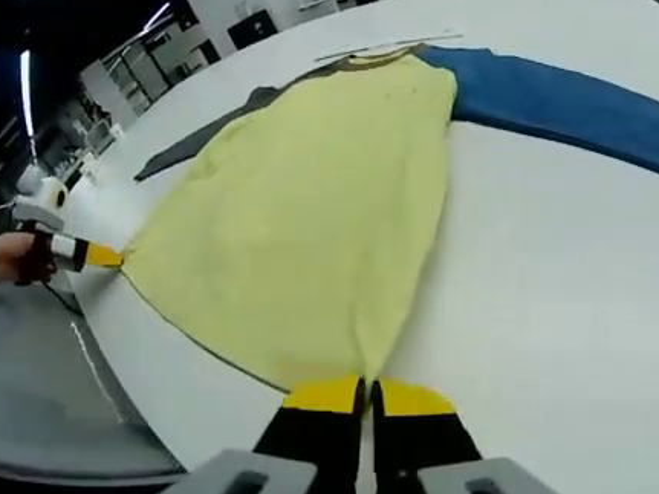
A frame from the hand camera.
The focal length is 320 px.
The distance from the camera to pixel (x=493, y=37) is thirty-two centimetres.
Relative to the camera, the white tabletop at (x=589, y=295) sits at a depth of eleven centimetres.
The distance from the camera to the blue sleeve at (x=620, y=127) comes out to fifteen centimetres.
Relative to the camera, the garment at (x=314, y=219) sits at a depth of twenty-one centimetres.
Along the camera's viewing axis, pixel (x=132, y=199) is forty-eight centimetres out.
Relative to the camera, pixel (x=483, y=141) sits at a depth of twenty centimetres.
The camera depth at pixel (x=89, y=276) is thirty-eight centimetres.
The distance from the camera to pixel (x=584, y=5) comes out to thirty-two centimetres.
